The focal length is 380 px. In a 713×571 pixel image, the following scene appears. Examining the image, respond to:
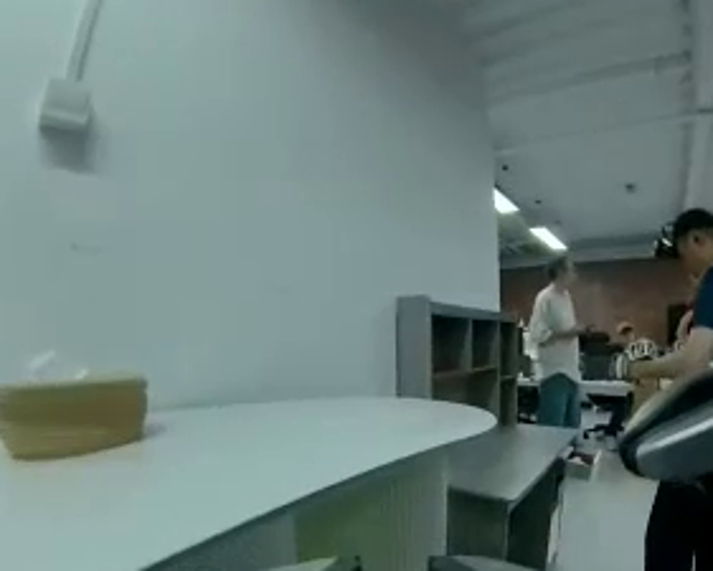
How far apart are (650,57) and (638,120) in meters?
0.574

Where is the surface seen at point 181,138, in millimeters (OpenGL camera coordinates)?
(-386, 338, -832)

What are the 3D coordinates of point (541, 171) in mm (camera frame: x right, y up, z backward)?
(1877, 1245, -3770)

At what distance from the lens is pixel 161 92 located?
2.632 ft

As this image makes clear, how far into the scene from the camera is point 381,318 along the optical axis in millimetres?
1287

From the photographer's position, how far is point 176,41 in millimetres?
836

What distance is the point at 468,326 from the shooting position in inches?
58.74

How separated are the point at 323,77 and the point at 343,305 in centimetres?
72.2

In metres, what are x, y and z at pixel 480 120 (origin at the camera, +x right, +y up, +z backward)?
(0.690, 0.968, -2.138)

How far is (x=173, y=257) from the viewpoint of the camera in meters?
0.791

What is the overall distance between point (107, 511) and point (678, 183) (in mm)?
5074

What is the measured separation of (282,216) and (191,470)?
75.2 cm

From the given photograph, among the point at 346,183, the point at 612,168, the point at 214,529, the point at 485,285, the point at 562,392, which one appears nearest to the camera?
the point at 214,529

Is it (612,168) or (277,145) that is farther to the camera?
(612,168)

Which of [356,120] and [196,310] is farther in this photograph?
[356,120]

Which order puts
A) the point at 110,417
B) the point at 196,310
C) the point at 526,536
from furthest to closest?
the point at 526,536 > the point at 196,310 > the point at 110,417

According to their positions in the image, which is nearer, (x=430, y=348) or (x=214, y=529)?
(x=214, y=529)

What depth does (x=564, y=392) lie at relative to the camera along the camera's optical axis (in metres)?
2.588

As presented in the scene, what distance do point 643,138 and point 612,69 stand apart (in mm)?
1084

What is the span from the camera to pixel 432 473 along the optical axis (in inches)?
22.23

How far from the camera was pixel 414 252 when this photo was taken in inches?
58.18

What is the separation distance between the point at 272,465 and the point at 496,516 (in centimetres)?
98.3

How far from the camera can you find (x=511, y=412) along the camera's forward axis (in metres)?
1.862
